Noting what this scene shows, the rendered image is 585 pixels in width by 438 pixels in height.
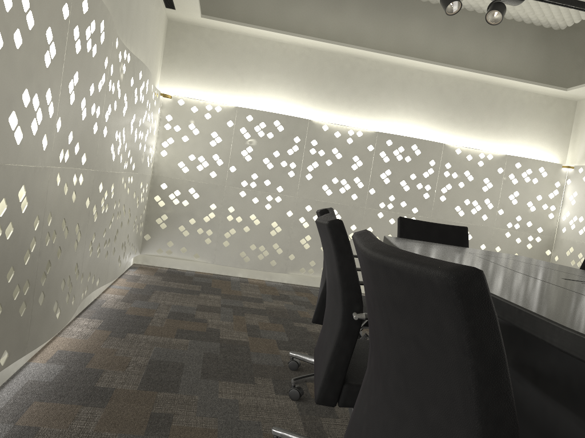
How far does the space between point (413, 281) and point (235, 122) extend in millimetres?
3671

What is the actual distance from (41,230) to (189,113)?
8.31 ft

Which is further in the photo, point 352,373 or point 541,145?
point 541,145

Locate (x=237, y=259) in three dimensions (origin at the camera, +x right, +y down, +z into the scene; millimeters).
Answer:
(-450, 332, 4182)

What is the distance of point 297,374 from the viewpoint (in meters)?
2.25

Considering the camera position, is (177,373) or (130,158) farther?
(130,158)

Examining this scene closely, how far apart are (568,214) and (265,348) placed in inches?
132

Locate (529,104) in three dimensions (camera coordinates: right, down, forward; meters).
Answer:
(2.14, -1.04, 4.59)

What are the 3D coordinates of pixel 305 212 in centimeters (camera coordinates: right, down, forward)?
(11, -5, 424)

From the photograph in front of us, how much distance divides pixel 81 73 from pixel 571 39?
4415 millimetres

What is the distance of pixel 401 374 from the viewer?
0.68 m

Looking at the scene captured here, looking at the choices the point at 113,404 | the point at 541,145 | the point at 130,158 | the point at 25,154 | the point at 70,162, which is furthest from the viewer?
the point at 541,145

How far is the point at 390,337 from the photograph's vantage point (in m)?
0.71

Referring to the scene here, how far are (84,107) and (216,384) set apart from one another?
1215 mm

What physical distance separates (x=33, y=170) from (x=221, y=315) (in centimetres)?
174

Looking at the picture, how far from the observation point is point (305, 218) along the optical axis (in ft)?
13.9

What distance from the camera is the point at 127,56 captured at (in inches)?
105

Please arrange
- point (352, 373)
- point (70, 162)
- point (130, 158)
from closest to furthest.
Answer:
1. point (352, 373)
2. point (70, 162)
3. point (130, 158)

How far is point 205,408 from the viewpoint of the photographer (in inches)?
70.3

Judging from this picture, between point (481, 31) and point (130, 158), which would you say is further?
point (481, 31)

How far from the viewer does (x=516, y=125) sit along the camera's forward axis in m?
4.59

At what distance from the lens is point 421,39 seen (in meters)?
4.41

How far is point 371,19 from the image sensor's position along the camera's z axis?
4.34 metres
